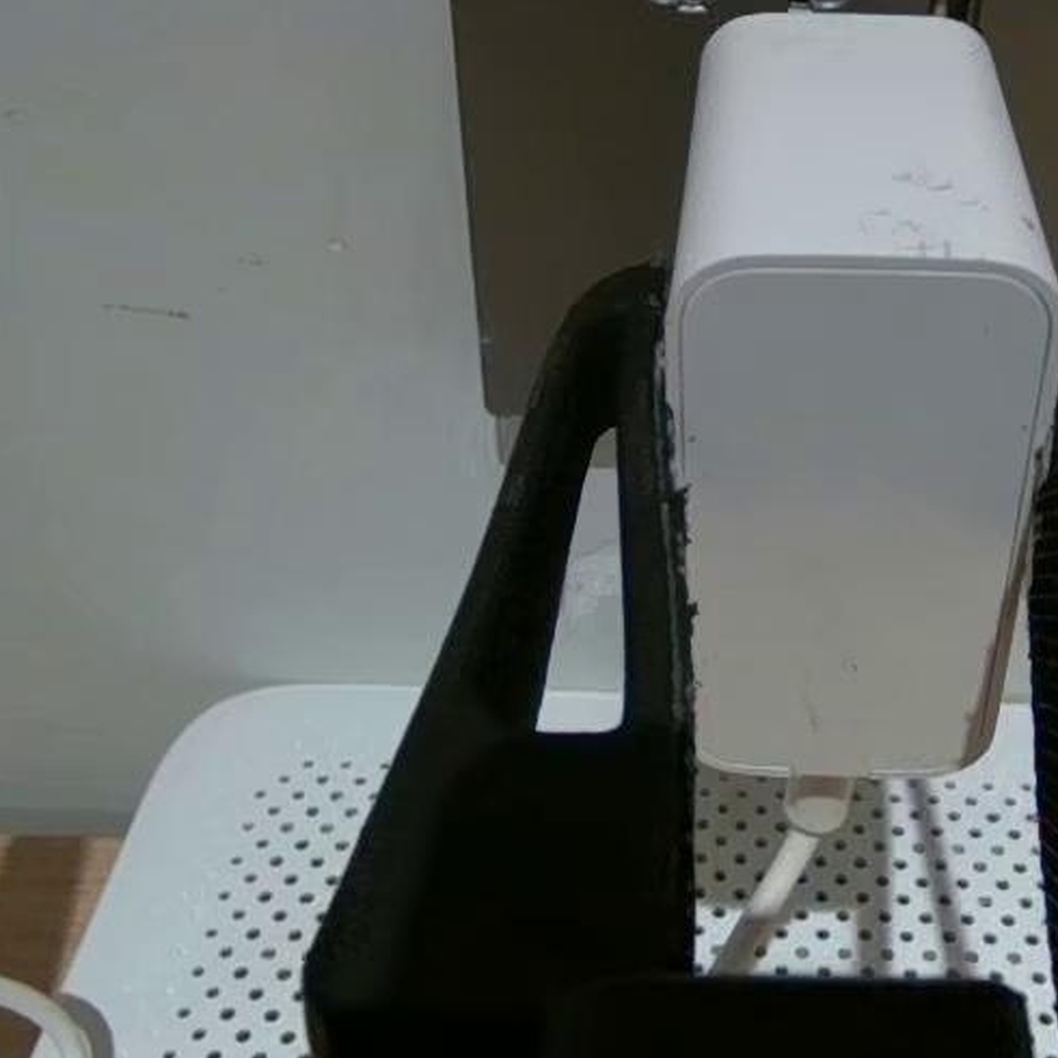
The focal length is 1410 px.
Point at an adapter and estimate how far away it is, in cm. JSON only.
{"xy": [858, 443], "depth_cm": 11.0}
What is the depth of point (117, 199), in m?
0.189
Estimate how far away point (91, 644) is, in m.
0.239
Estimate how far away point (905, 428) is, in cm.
10.9
